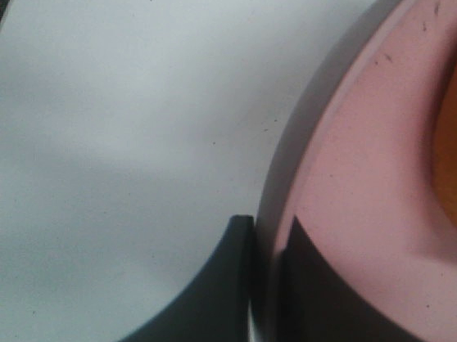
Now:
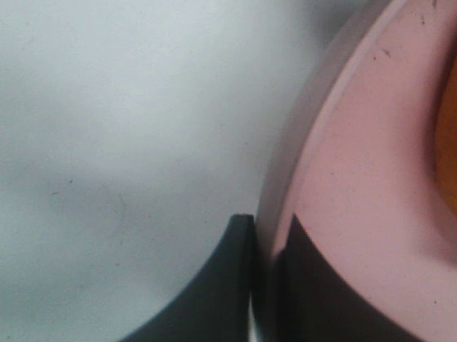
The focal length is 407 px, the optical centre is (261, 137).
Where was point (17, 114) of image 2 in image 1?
[246, 70]
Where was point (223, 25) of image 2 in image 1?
out of view
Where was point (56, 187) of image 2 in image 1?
[266, 126]
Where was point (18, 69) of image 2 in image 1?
[249, 35]
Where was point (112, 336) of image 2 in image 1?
hidden
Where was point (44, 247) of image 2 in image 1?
[256, 173]
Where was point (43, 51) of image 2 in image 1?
[264, 18]
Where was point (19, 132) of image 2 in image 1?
[246, 84]
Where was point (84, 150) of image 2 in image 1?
[285, 96]
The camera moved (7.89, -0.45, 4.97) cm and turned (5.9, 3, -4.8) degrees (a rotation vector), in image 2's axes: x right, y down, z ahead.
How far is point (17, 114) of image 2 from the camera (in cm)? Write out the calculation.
Same point in image 1: (246, 70)
Lens distortion: small
Without the rotation = (246, 70) rotated by (-5.9, -3, 4.8) degrees = (229, 110)
Disparity in x = 229 - 17 = 212 px
Pixels from centre = 229 - 261 = -32 px
Depth = (focal length * move right - pixels from centre * move ahead) / disparity = (407 * 7.89 - (-32) * 4.97) / 212 = (3211.23 - (-159.04)) / 212 = 3370.27 / 212 = 15.9 cm
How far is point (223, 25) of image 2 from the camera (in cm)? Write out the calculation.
Same point in image 1: out of view, so can't triangulate
Depth ≈ 19.1 cm
